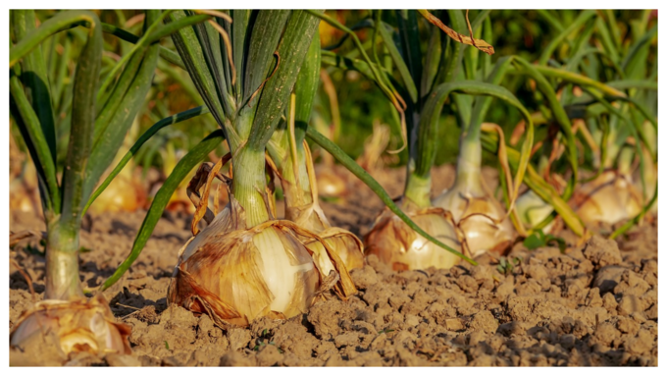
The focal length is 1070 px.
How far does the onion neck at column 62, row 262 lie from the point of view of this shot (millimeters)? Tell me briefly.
570 mm, roughly.

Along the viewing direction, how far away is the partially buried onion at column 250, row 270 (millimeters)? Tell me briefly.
Looks like 629 mm.

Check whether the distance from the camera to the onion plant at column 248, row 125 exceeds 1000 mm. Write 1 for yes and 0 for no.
0

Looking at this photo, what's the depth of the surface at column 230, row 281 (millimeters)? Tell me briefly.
Maybe 630 mm.

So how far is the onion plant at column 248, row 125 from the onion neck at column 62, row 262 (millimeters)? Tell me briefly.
Best guess: 144 mm.

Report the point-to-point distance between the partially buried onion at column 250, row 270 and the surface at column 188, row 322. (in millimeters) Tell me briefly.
It's about 49 mm.

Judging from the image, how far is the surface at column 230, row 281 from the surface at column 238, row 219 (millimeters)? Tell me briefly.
Estimated: 40 mm.

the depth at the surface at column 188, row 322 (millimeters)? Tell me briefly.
The surface at column 188, row 322 sits about 634 mm away.

